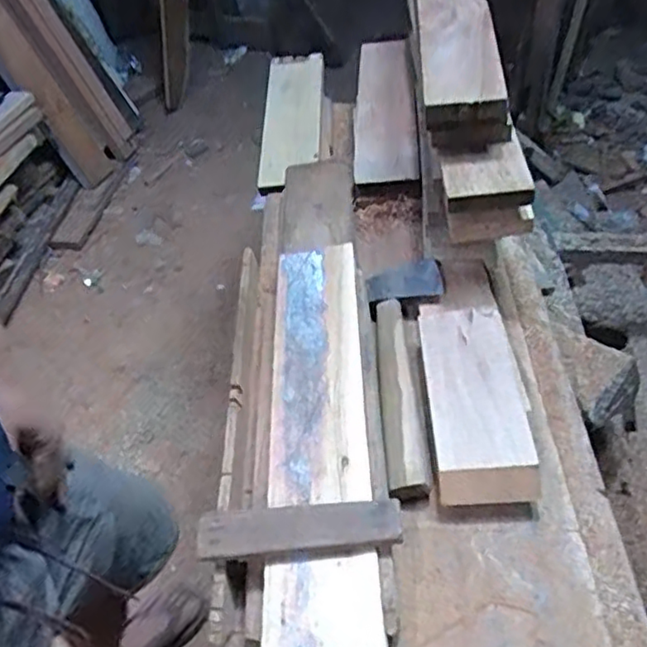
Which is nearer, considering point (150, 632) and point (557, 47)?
point (150, 632)

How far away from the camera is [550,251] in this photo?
3.967ft

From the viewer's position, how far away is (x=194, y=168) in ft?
7.83

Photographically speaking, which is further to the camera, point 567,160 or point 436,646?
point 567,160

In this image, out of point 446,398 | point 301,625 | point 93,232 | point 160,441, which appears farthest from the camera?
point 93,232

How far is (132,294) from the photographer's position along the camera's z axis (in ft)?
6.54

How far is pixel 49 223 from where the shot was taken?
219.7 centimetres

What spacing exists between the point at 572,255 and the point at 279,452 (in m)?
0.85

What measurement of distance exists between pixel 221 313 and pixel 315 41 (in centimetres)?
146.2

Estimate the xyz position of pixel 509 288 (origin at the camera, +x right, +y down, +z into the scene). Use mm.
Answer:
(274, -52, 956)

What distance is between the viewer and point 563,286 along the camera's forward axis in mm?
1185

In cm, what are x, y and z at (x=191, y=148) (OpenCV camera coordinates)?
(-53.1, -70.4, 260.5)

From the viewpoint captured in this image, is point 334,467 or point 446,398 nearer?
point 334,467

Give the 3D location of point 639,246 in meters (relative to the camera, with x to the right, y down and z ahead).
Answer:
(0.585, -0.143, 1.201)

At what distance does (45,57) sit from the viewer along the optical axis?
2.16 m

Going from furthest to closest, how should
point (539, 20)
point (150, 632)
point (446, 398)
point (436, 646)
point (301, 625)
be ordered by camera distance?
point (539, 20), point (150, 632), point (446, 398), point (436, 646), point (301, 625)

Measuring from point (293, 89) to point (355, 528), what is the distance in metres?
0.99

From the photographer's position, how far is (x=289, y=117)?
130.1 cm

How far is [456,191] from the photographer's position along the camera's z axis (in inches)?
31.84

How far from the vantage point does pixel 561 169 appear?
6.937 feet

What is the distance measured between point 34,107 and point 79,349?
32.21 inches

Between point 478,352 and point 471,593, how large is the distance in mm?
292

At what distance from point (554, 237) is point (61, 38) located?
1.89m
